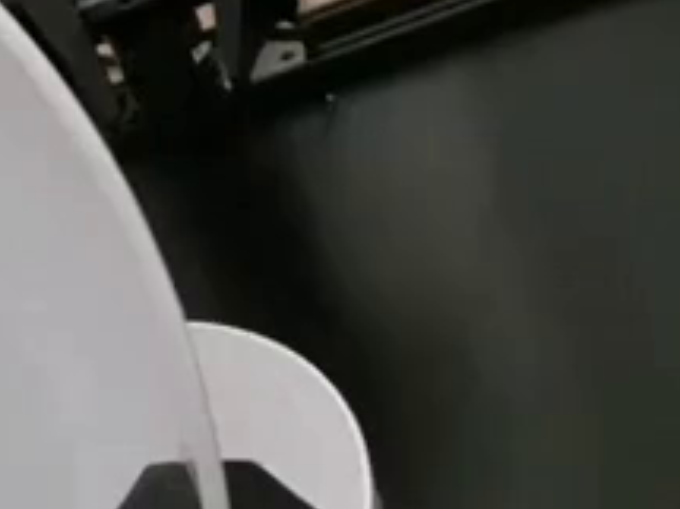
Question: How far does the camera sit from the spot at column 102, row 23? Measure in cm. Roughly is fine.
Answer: The spot at column 102, row 23 sits about 45 cm away.

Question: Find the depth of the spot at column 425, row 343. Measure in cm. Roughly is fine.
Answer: It's roughly 43 cm from the lens.

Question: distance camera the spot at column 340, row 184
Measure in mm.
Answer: That's 537 mm.

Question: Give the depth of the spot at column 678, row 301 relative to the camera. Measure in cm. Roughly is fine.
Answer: Its depth is about 41 cm.

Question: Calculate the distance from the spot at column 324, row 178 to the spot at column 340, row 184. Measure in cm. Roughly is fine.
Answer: It comes to 1 cm.

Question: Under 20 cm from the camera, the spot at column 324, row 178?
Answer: No.

